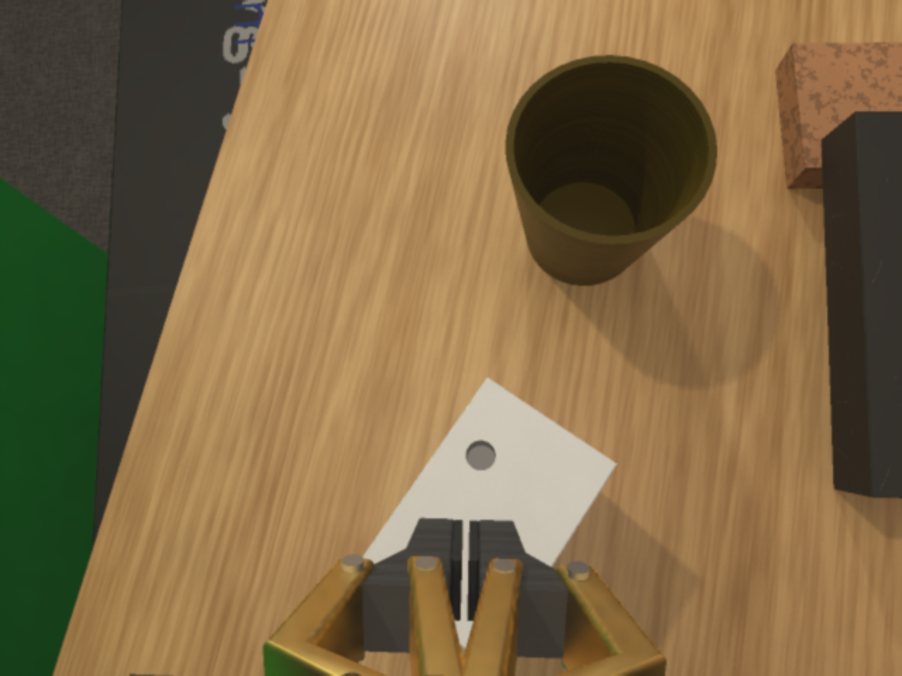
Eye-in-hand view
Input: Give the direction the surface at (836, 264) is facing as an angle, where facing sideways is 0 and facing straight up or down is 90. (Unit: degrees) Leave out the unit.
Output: 0
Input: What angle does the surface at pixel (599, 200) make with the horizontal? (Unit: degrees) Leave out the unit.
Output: 0
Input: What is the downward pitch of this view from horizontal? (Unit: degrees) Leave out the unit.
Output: 75
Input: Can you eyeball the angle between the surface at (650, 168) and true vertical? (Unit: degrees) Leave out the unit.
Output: 9
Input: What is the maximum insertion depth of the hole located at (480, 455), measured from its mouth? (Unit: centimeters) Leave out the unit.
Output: 1.6
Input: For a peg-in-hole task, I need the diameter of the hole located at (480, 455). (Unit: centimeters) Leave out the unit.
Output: 1.0
